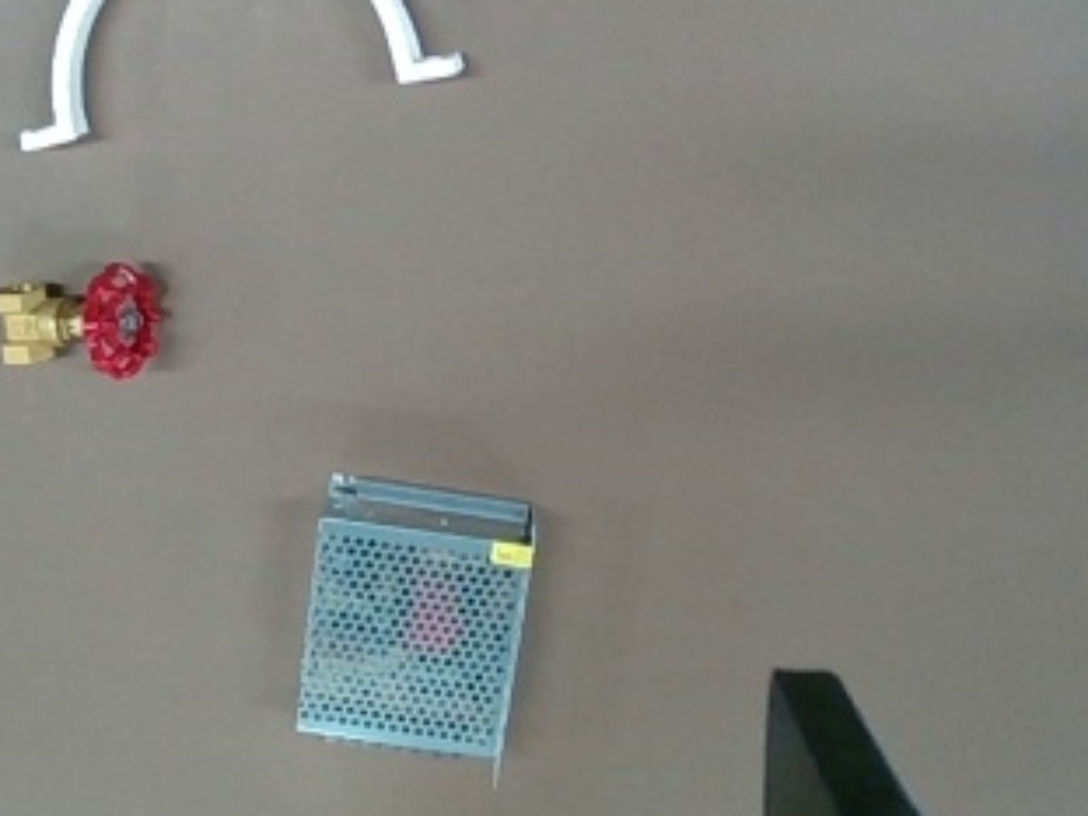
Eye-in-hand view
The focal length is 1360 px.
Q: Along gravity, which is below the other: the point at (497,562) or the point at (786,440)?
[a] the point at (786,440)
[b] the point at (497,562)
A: [a] the point at (786,440)
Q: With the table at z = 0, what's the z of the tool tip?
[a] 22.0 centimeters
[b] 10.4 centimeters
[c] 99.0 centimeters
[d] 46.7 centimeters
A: [d] 46.7 centimeters
